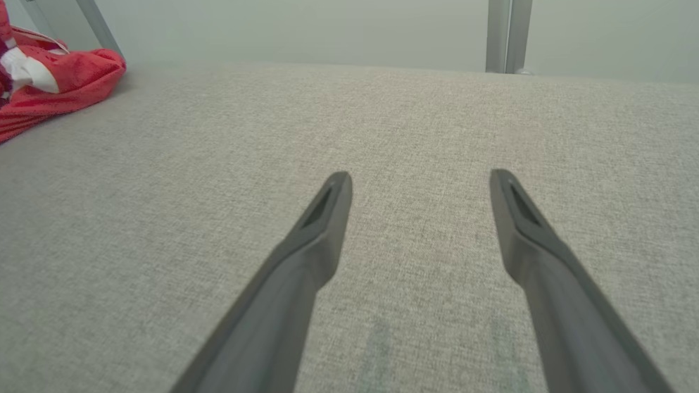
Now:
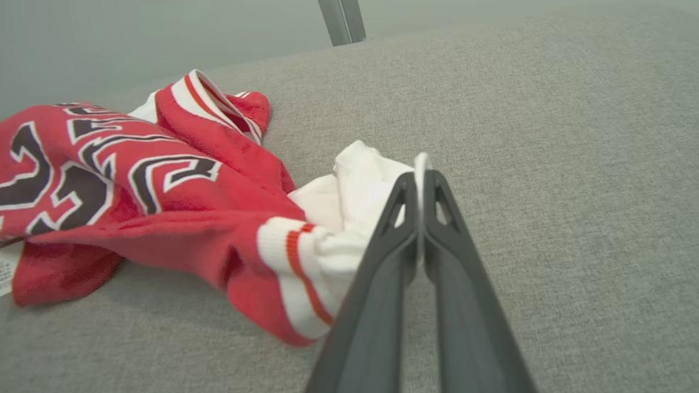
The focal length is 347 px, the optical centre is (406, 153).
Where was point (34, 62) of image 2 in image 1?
[208, 19]
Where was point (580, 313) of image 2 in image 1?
out of view
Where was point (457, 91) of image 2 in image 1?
out of view
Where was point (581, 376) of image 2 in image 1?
out of view
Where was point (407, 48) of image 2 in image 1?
[629, 99]
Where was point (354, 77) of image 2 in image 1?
[569, 120]
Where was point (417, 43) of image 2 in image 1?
[642, 96]
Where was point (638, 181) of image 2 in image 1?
out of view
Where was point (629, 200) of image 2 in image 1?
out of view
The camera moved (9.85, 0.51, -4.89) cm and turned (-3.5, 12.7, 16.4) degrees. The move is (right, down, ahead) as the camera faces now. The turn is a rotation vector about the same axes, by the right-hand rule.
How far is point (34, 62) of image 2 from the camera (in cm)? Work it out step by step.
In image 1: (208, 19)
Lens distortion: too large to triangulate
Depth by eye ~ 68.9 cm
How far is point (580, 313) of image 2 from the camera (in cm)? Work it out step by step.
In image 1: out of view, so can't triangulate
Depth by eye ~ 15.1 cm
